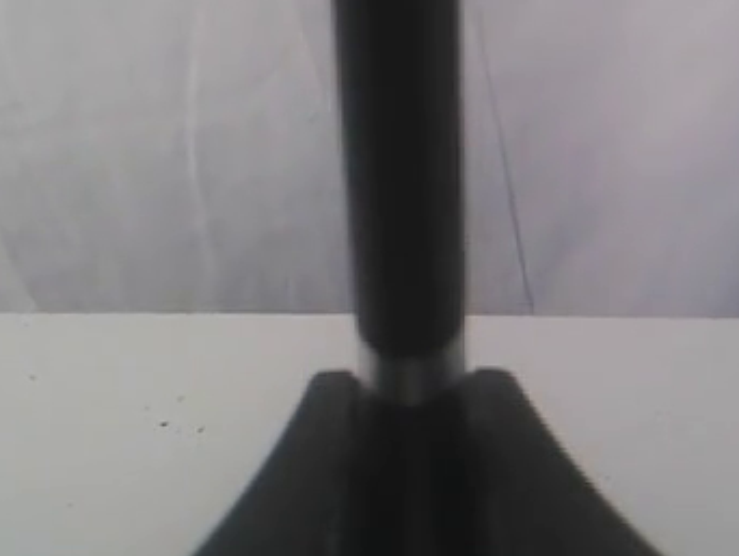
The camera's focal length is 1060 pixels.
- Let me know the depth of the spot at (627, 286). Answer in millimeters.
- Approx. 588 mm.
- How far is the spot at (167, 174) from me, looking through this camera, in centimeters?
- Approx. 65.9 cm.
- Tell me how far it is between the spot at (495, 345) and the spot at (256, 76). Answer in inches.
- Approx. 8.3 in.
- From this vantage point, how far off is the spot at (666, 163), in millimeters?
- Approx. 530 mm.
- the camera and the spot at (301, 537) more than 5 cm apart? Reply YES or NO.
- YES.
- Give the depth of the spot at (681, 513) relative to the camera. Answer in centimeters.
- Approx. 39.9 cm.
